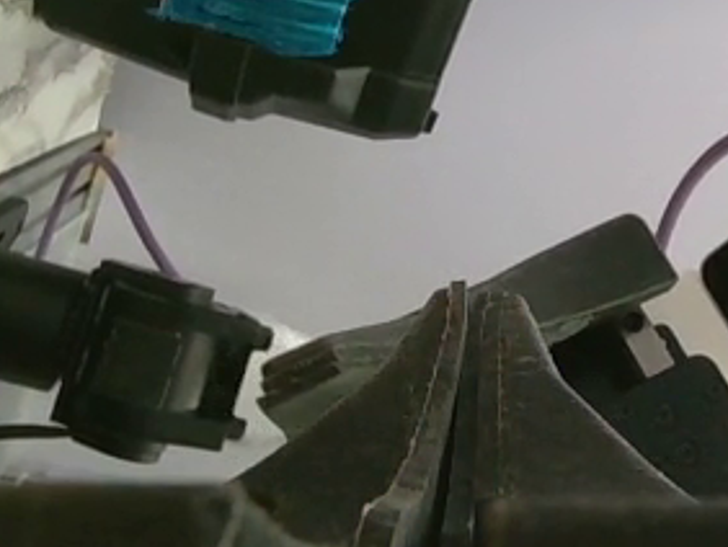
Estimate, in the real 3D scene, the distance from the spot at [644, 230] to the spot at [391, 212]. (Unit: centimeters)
Around 60 centimeters.
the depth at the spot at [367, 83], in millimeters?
Around 521 millimeters.
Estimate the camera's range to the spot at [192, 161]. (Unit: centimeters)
Around 83 centimeters.
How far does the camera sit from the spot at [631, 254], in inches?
Around 10 inches.
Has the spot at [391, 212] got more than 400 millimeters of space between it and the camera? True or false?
True.
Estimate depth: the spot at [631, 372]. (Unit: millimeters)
Around 251 millimeters.
